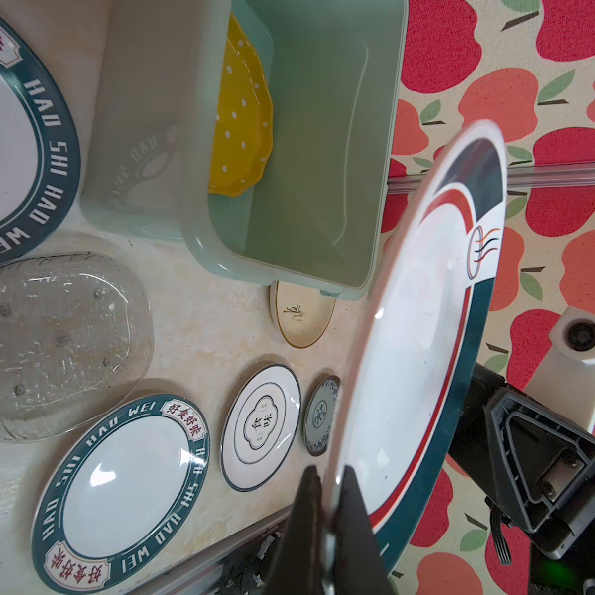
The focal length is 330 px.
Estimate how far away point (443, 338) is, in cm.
19.1
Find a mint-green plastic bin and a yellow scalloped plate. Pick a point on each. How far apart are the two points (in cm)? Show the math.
Mint-green plastic bin: pixel (298, 232), depth ≈ 45.0 cm
Yellow scalloped plate: pixel (245, 106), depth ≈ 42.9 cm
Gap across the image ≈ 16.3 cm
Depth gap = 45.0 - 42.9 = 2.1 cm
Total distance = sqrt(gap across the image^2 + depth gap^2) = sqrt(16.3^2 + 2.1^2) = 16.4 cm
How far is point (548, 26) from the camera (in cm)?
45.4
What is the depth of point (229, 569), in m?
0.501
